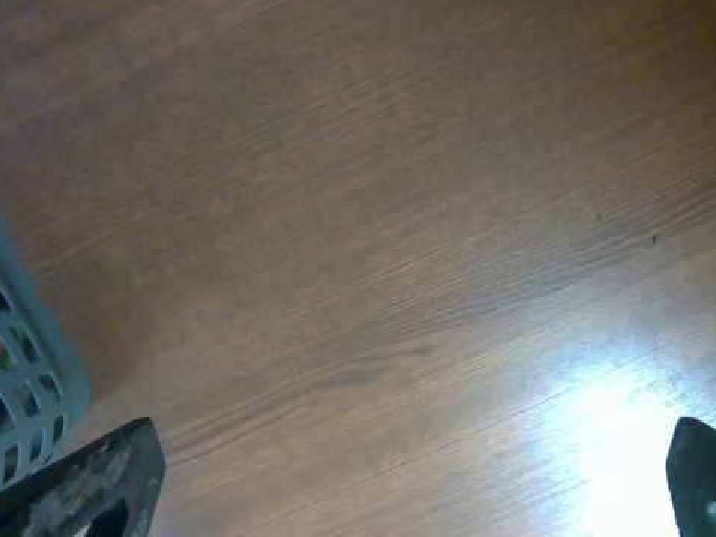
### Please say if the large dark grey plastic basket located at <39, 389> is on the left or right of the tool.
Left.

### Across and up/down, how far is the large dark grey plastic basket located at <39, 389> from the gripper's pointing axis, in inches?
9.5 inches left / 4.9 inches down.

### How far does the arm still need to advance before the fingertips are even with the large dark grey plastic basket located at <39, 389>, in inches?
6.7 inches.

